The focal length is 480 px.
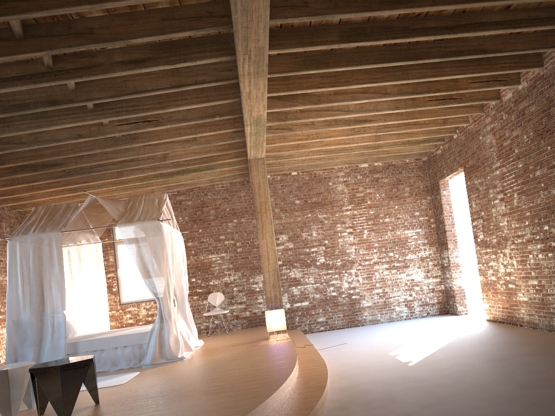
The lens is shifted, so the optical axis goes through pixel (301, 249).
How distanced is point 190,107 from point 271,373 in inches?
138

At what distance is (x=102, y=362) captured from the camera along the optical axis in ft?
22.7

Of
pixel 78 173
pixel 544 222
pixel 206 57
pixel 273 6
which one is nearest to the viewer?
pixel 273 6

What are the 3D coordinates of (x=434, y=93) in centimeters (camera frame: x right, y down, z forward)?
(194, -228, 700)

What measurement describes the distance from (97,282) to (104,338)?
2.08m

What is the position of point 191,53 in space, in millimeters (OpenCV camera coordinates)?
(-1147, -2029, 4960)

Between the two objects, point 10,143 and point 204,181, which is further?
point 204,181

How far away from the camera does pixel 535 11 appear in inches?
209

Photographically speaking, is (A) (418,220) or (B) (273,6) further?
(A) (418,220)

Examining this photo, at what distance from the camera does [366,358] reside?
271 inches

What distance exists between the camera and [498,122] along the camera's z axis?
25.7 feet

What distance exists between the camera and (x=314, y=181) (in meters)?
11.0

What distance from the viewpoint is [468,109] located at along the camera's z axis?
827 cm

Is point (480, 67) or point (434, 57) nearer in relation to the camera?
point (434, 57)

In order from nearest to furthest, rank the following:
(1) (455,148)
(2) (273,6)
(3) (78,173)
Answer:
(2) (273,6) < (3) (78,173) < (1) (455,148)

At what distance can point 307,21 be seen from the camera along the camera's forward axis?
16.3 feet

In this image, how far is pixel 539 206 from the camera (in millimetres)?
7020

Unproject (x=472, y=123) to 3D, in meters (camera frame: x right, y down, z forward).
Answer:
(3.13, -2.31, 8.74)

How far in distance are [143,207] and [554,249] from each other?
20.5 ft

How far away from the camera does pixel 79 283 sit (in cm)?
878

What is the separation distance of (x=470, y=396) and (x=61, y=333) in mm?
5594

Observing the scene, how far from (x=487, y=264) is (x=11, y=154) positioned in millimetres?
8091

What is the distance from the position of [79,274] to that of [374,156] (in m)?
6.42
